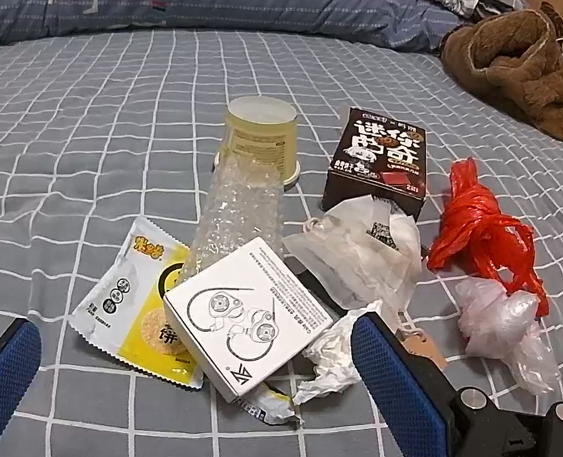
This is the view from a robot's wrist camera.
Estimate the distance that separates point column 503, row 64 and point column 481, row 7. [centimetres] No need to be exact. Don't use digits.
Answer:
forty-one centimetres
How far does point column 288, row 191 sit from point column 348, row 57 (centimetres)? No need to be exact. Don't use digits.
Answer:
fifty-six centimetres
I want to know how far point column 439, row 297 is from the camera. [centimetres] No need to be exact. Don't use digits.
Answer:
thirty centimetres
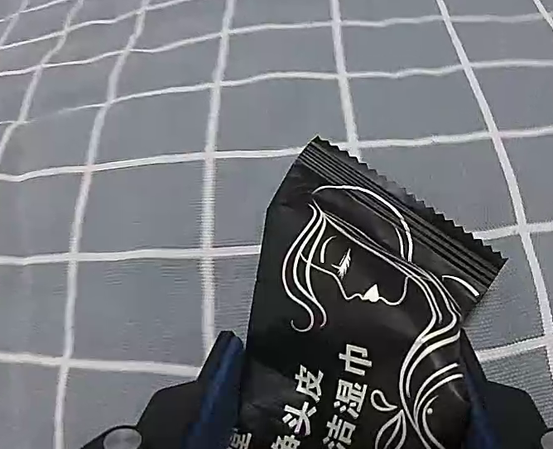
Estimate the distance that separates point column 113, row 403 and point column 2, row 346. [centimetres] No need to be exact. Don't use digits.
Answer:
five centimetres
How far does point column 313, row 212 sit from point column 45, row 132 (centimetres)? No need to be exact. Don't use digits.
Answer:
fourteen centimetres
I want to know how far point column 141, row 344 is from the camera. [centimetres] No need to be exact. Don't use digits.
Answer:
fifteen centimetres
